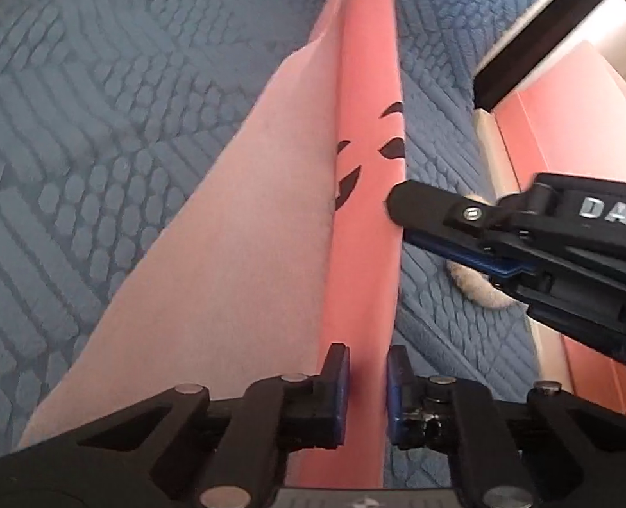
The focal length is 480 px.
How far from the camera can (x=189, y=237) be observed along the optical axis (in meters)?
0.20

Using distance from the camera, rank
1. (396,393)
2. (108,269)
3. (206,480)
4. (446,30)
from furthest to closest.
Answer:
(446,30), (108,269), (396,393), (206,480)

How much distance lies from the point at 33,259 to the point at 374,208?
133 mm

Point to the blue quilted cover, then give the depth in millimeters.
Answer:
(49, 163), 176 millimeters

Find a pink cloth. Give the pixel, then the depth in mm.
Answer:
[366,202], 200 mm

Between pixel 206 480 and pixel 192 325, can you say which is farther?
pixel 192 325

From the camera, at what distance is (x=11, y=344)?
140mm

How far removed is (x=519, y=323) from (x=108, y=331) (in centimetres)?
25.2

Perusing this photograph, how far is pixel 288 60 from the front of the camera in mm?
291

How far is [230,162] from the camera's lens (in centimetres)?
22.7

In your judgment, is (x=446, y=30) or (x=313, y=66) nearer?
(x=313, y=66)

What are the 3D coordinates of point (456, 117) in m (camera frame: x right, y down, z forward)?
(0.114, -0.111, 0.377)

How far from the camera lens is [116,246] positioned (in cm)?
17.8

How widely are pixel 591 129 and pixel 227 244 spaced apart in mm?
306

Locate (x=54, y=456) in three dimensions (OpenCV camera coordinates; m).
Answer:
(-0.043, 0.032, 0.067)

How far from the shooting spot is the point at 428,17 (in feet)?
1.22

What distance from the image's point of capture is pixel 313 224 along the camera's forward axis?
21.9 cm

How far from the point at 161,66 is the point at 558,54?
35.4 centimetres

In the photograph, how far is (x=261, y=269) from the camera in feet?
0.66
